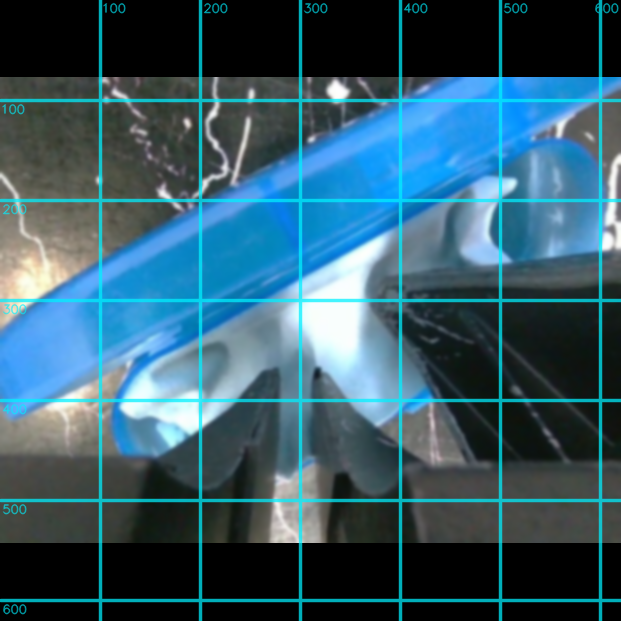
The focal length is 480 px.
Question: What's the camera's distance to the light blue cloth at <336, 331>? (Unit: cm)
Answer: 15 centimetres.

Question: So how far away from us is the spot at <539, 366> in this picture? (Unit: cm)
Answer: 10 centimetres.

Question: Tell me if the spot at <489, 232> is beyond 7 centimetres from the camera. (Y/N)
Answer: Y.

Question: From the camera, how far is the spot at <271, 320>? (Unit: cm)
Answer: 15 centimetres.

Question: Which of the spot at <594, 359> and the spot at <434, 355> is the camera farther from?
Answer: The spot at <434, 355>.

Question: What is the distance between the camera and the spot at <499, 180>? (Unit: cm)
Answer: 15 centimetres.

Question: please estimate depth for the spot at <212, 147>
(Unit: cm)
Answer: 14 centimetres.

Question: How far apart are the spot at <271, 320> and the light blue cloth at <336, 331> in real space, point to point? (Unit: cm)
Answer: 2 centimetres.

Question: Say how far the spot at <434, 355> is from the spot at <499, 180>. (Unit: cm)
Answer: 6 centimetres.

